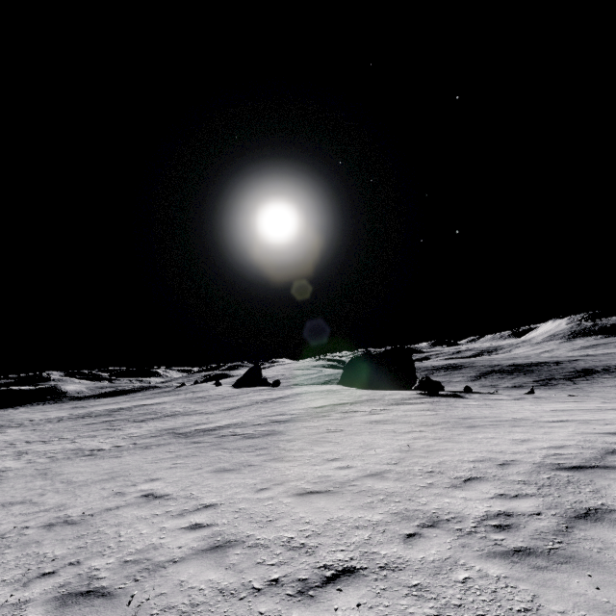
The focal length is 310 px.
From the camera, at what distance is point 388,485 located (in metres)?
6.82

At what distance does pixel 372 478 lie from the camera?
738 cm

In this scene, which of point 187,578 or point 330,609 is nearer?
point 330,609

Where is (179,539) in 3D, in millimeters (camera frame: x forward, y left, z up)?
(5438, 2268, -4087)

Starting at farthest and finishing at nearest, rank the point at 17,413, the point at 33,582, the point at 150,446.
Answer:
the point at 17,413 → the point at 150,446 → the point at 33,582

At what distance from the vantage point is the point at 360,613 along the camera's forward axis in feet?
10.7

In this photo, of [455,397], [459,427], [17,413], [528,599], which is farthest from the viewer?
[17,413]

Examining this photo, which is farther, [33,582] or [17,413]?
[17,413]

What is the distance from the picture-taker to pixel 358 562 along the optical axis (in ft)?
13.6

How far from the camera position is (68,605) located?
4.02 m

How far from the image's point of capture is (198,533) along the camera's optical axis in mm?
5574

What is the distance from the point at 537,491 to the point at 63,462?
64.1ft

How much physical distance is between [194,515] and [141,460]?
28.1 ft

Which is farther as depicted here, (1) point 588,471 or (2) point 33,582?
(1) point 588,471

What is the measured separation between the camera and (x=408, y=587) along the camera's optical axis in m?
3.58

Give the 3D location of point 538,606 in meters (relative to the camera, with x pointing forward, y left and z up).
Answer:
(3.11, -2.33, -3.02)

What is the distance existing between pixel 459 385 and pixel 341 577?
2795 inches

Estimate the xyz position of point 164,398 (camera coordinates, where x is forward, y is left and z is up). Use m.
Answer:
(60.72, 28.37, -17.93)

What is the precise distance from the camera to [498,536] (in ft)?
14.5

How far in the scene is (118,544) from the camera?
560 cm

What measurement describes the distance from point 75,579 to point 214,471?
5.54 metres

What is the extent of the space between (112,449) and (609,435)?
21.7 metres

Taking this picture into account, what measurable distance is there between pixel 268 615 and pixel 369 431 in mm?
10707
